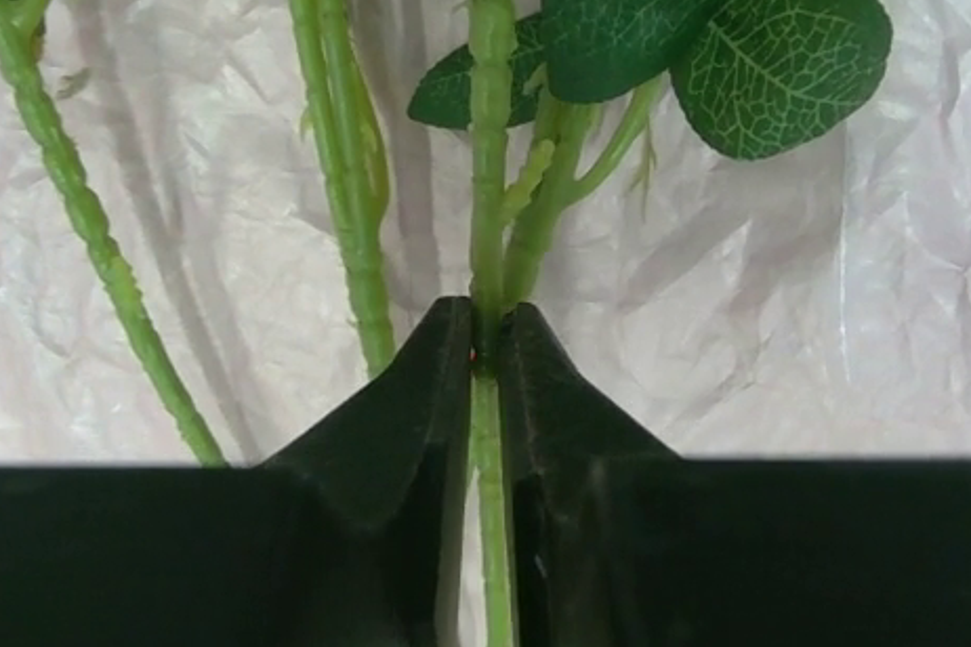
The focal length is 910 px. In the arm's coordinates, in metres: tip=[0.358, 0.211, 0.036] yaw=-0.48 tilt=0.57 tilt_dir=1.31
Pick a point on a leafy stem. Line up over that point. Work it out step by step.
Leafy stem: at (1, 13)
Spot straight below the gripper: (497, 279)
Error right in the image ≈ -0.073 m
Error up in the image ≈ 0.049 m
Image right, in the arm's axes = (cos(yaw), sin(yaw)) = (cos(-0.48), sin(-0.48)) = (0.887, -0.462)
Image up, in the arm's axes = (-sin(yaw), cos(yaw)) = (0.462, 0.887)
Move = error right × image right + error up × image up = -0.073 × (0.887, -0.462) + 0.049 × (0.462, 0.887) = (-0.042, 0.077) m
New position = tip + move = (0.358, 0.211) + (-0.042, 0.077) = (0.316, 0.288) m
Distance to move = √((-0.042)² + 0.077²) = 0.088 m
Already lined up (within 0.02 m)? 0.088 ≥ 0.02, so no
